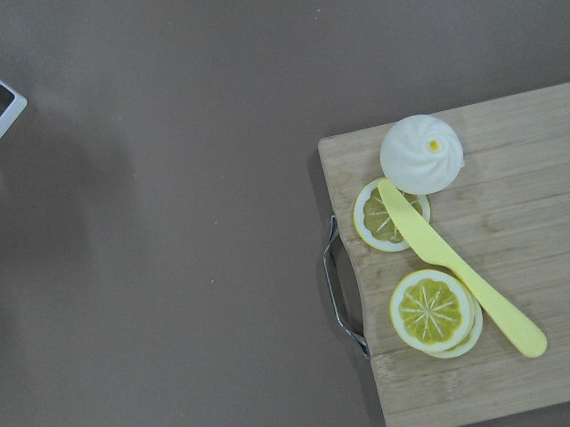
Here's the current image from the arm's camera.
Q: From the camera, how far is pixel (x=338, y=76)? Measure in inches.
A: The depth is 13.7 inches.
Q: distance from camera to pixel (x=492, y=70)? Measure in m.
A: It's about 0.344 metres away.
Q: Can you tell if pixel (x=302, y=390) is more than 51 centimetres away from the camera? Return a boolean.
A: false
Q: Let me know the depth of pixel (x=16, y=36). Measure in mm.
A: I'd say 362 millimetres.
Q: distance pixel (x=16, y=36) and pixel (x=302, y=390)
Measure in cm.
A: Just about 38.8 centimetres.
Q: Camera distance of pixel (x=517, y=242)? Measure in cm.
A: About 31.6 centimetres.
